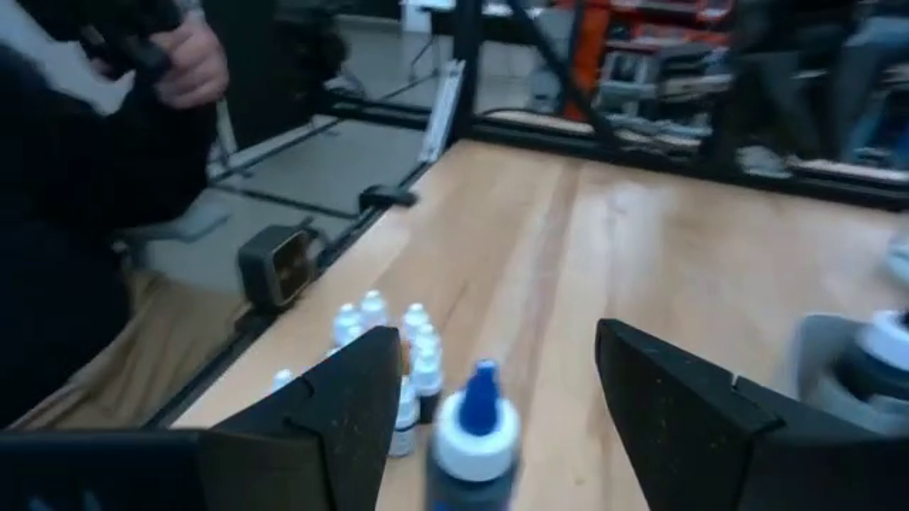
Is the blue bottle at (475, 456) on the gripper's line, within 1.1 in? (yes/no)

no

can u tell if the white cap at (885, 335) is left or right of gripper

right

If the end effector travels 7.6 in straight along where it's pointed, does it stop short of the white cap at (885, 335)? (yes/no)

no

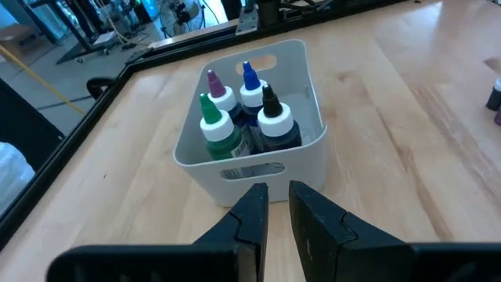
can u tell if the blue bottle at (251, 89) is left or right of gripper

left

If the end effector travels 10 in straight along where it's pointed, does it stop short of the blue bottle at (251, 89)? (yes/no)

no

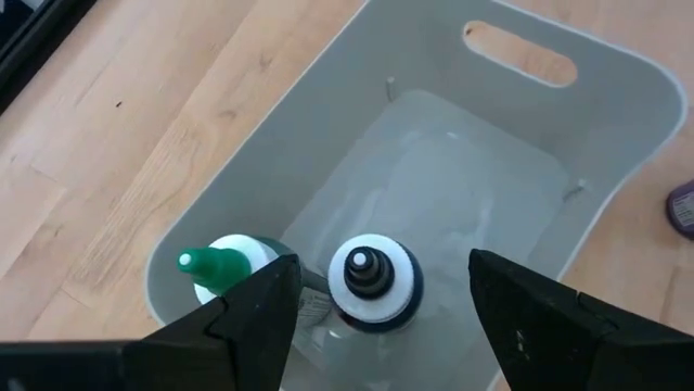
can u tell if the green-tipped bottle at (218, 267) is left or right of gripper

left

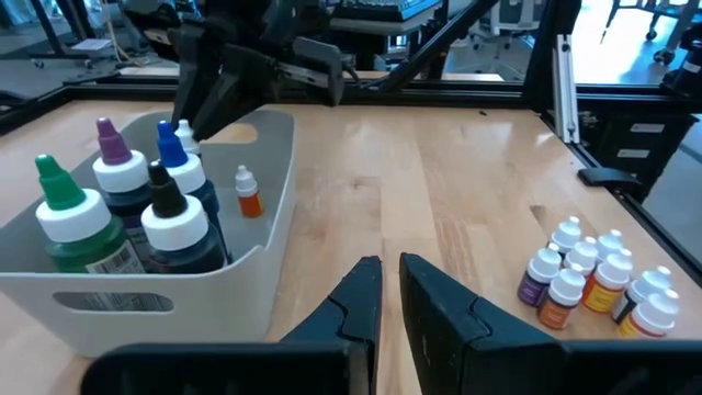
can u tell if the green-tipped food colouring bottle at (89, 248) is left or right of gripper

left

